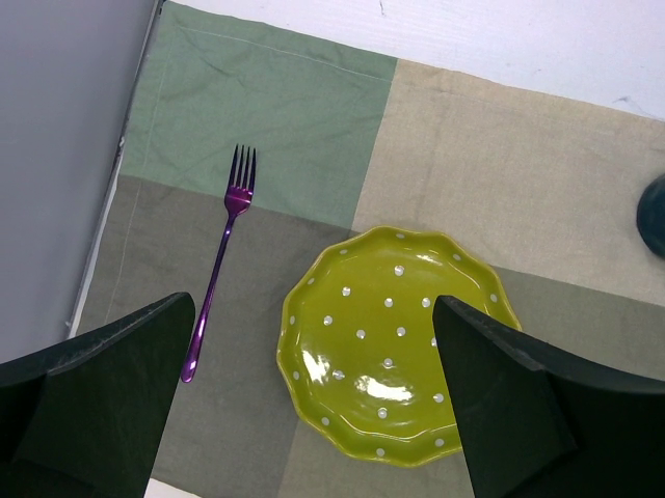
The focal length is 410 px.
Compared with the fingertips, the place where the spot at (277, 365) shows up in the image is lower.
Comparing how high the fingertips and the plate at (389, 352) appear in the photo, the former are higher.
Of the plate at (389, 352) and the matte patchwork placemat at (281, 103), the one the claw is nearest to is the plate.
